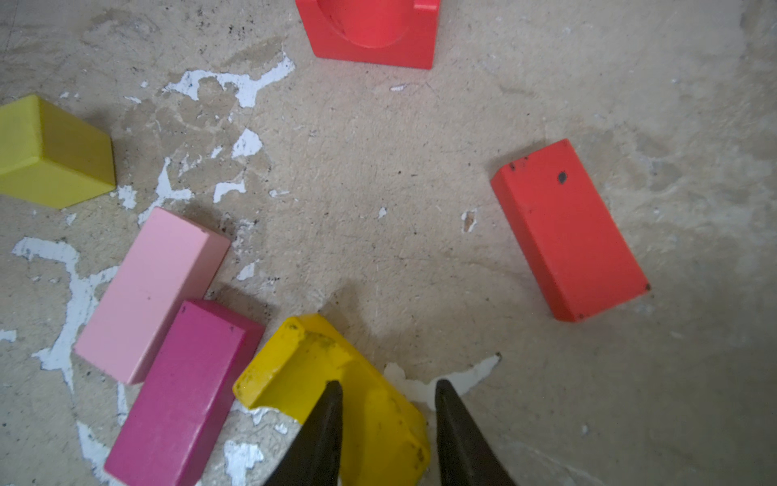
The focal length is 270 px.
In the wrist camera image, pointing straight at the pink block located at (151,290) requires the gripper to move up.
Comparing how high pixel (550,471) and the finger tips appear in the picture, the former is lower.
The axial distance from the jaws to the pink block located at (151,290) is 2.7 centimeters.
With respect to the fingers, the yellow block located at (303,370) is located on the left.
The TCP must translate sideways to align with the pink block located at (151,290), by 9.2 centimeters left.
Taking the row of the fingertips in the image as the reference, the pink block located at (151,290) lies above it.
